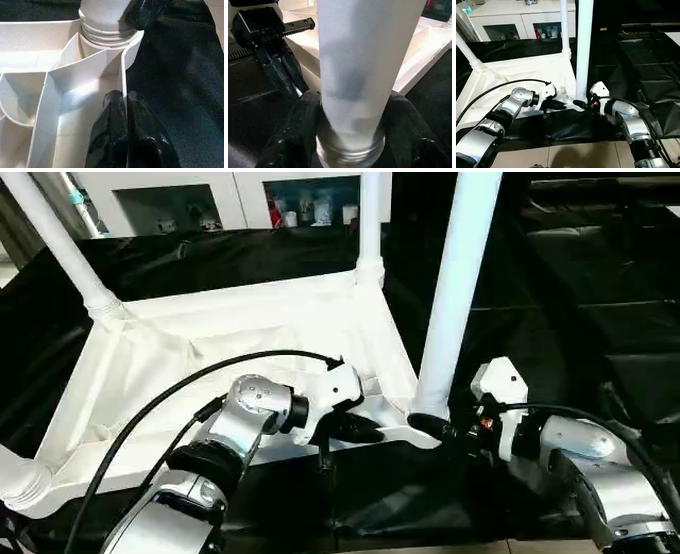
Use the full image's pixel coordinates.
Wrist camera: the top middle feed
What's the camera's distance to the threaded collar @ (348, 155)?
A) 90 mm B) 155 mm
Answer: A
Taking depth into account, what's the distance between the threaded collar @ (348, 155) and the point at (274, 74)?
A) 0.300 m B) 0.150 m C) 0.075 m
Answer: B
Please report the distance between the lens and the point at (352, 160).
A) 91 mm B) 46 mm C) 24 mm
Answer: A
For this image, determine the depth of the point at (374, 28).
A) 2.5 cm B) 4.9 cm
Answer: B
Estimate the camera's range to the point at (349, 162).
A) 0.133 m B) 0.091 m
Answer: B
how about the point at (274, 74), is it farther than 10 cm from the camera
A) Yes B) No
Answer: A
